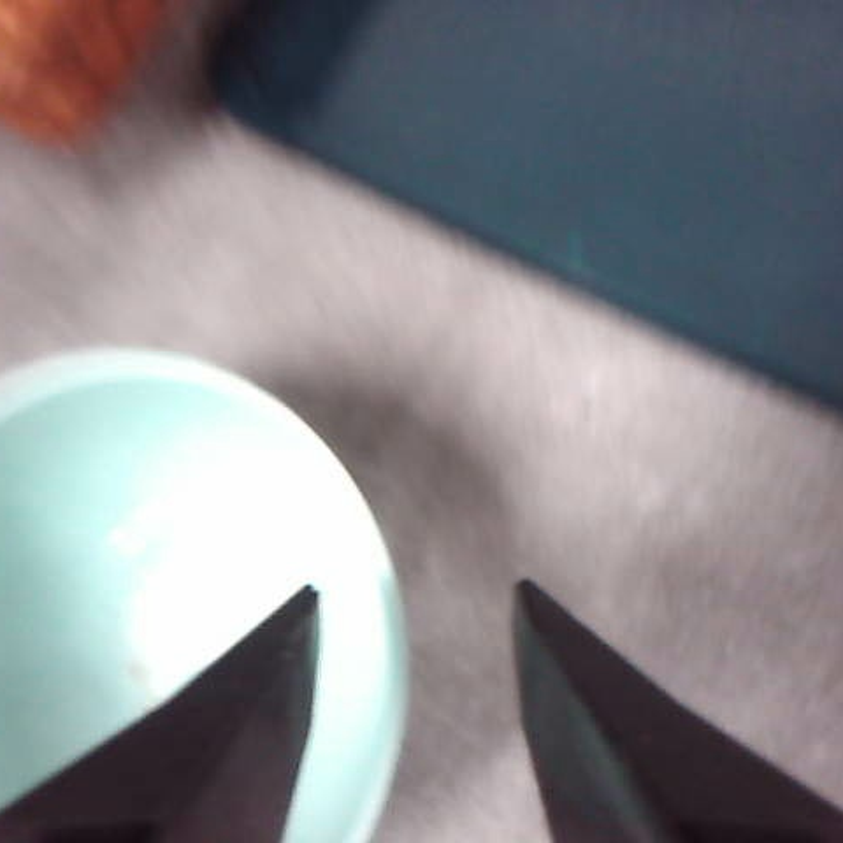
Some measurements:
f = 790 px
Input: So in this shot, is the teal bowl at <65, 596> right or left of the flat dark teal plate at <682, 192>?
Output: left
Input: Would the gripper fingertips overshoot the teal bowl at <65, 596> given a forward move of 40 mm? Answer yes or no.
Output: No.
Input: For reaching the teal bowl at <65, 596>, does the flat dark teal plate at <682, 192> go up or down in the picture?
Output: down
